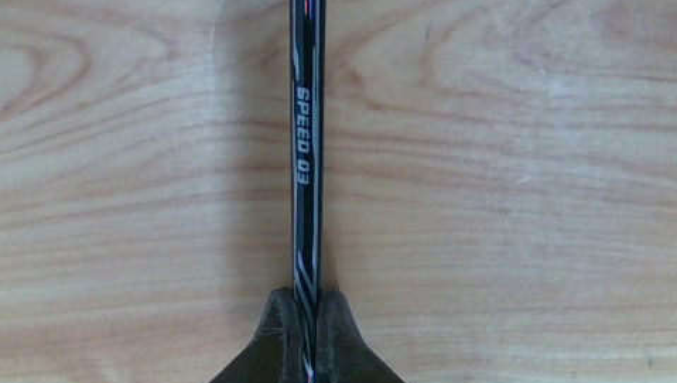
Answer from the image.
The estimated depth of point (669, 218) from the camera is 140 millimetres.
The vector from point (662, 102) to point (669, 218) has a length of 28 millimetres.
Point (662, 102) is at a depth of 129 millimetres.
A straight line from point (402, 13) to point (273, 123) would be 35 millimetres long.
In the real scene, point (7, 321) and point (20, 3) are separated by 81 millimetres, point to point.
The depth at point (402, 13) is 123 millimetres.
The camera is separated from point (20, 3) by 122 millimetres.
